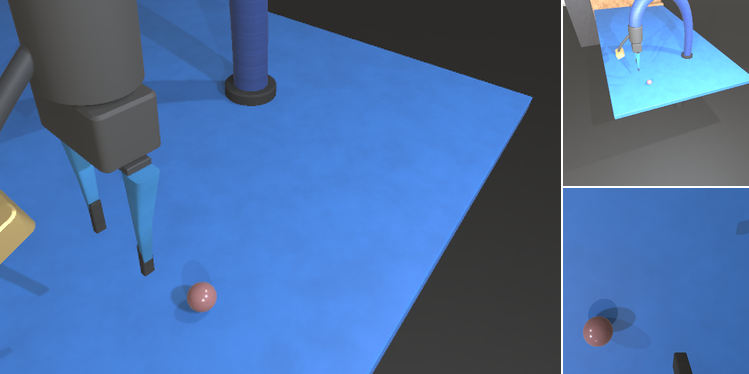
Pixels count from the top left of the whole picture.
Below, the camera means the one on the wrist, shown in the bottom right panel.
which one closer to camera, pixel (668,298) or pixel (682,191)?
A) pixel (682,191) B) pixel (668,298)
A) pixel (682,191)
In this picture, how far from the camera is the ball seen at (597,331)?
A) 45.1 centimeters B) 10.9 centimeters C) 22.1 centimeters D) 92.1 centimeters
C) 22.1 centimeters
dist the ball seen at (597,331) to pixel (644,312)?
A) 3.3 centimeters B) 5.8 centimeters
B) 5.8 centimeters
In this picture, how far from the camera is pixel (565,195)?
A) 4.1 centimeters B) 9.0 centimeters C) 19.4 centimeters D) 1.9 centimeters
C) 19.4 centimeters
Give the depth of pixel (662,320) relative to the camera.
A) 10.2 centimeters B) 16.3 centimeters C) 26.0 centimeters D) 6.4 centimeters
C) 26.0 centimeters
